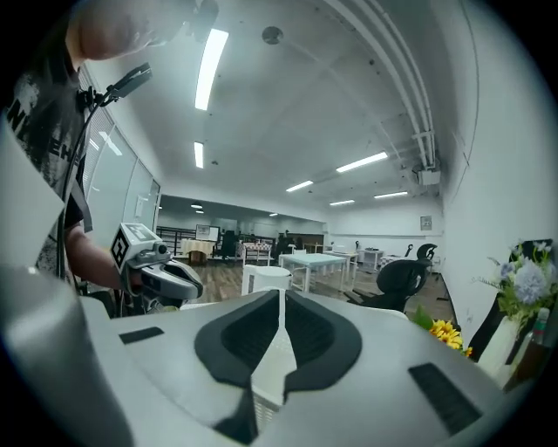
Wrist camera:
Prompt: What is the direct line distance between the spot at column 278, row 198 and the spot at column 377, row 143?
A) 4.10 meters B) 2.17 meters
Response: A

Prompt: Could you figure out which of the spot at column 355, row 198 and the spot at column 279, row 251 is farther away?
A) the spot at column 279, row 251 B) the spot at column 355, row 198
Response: B

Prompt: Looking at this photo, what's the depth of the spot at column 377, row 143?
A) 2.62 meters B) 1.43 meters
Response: A

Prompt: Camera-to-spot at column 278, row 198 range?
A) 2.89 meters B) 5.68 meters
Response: B

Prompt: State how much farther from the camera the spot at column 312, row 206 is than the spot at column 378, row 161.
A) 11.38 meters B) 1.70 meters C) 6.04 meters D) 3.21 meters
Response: D

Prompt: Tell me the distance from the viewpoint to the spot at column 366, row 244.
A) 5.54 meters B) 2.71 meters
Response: A

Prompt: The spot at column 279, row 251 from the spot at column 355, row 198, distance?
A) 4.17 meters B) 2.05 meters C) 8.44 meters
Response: A

